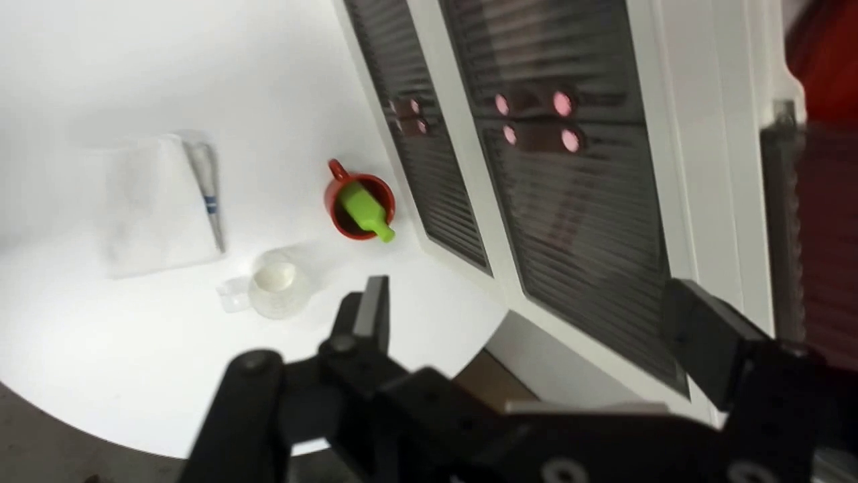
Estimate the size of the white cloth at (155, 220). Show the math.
True size ≈ 17.9 cm
Edges: (139, 140), (165, 269)
Size in the image = √((165 - 139)² + (269 - 140)²) = 132 px
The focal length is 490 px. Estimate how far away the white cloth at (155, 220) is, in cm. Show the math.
Depth = focal length × true size / size in the image = 490 × 17.9 / 132 = 66.4 cm
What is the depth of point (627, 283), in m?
0.362
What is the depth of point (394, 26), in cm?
52.5
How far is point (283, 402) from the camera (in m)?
0.101
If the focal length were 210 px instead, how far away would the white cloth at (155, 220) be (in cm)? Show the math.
Depth = focal length × true size / size in the image = 210 × 17.9 / 132 = 28.5 cm
